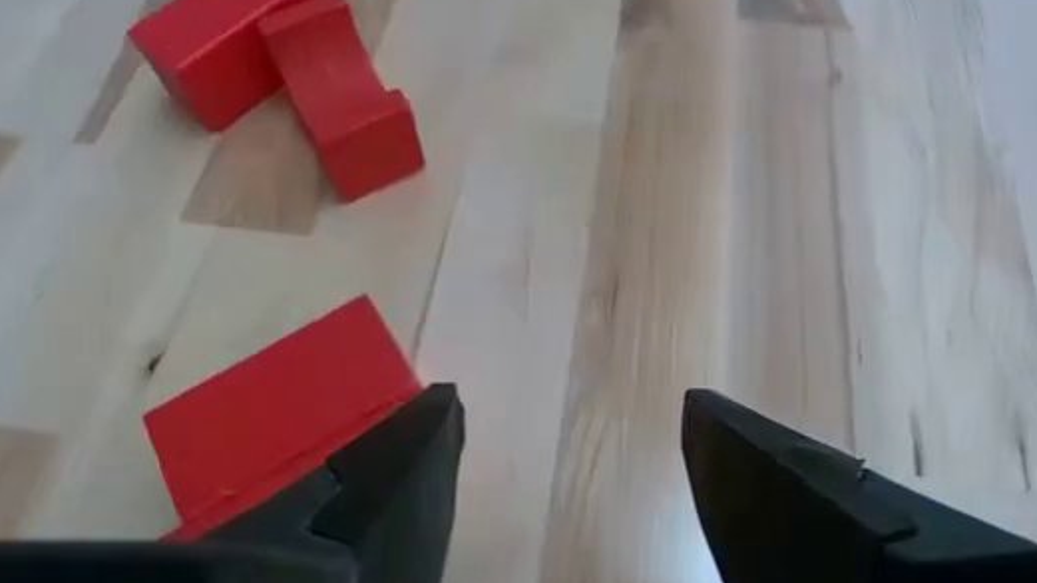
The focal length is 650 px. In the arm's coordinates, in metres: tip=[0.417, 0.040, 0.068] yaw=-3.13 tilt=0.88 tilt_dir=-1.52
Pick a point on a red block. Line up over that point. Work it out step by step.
Red block: pixel (277, 412)
Going straight down, the gripper lands at: (566, 505)
Offset right in the picture ≈ -0.067 m
Offset up in the picture ≈ 0.015 m
Picture right, in the arm's axes = (cos(yaw), sin(yaw)) = (cos(-3.13), sin(-3.13)) = (-1.000, -0.012)
Picture up, in the arm's axes = (-sin(yaw), cos(yaw)) = (0.012, -1.000)
Move = offset right × picture right + offset up × picture up = -0.067 × (-1.000, -0.012) + 0.015 × (0.012, -1.000) = (0.067, -0.014) m
New position = tip + move = (0.417, 0.040) + (0.067, -0.014) = (0.484, 0.026) m
Distance to move = √(0.067² + (-0.014)²) = 0.068 m
Lined up to begin with (within 0.02 m)? 0.068 ≥ 0.02, so no
